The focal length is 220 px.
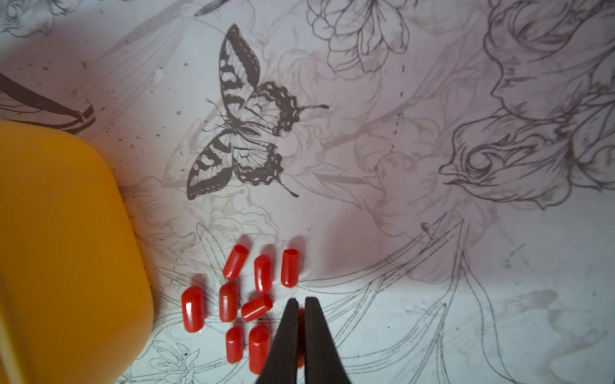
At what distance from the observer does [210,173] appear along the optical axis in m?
0.12

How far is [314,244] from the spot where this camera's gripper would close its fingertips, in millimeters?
32

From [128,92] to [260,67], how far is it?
84 millimetres

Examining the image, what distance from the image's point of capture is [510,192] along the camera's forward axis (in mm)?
99

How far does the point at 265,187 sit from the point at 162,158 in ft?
0.22

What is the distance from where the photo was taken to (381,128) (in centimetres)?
10.6

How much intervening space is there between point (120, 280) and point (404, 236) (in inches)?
6.01

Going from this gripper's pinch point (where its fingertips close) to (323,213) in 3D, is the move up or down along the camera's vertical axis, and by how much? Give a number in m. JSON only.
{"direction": "up", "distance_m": 0.038}

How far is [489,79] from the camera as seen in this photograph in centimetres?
9.6

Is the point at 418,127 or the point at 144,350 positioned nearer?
the point at 418,127

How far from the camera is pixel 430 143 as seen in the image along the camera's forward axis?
0.336 ft

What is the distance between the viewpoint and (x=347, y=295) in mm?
117

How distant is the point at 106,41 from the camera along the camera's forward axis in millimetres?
129

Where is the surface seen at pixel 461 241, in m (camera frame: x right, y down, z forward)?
(0.077, 0.024, 0.104)

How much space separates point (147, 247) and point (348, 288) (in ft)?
0.41

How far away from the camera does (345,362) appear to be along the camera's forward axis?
0.12m

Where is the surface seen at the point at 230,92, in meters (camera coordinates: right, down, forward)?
(-0.039, -0.049, 0.118)

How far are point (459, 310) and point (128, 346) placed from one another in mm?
177

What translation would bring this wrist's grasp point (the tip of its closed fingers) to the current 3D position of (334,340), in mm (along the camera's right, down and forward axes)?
(18, 29, 26)

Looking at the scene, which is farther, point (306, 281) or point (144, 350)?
point (144, 350)

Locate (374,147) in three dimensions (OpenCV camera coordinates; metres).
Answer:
(0.036, -0.019, 0.107)

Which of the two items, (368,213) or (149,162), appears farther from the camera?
(149,162)

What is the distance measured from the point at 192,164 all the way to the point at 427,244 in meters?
0.13

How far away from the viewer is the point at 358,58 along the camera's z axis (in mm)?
104

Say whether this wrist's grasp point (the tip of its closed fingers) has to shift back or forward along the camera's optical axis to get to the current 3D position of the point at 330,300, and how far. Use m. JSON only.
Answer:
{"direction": "forward", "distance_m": 0.024}
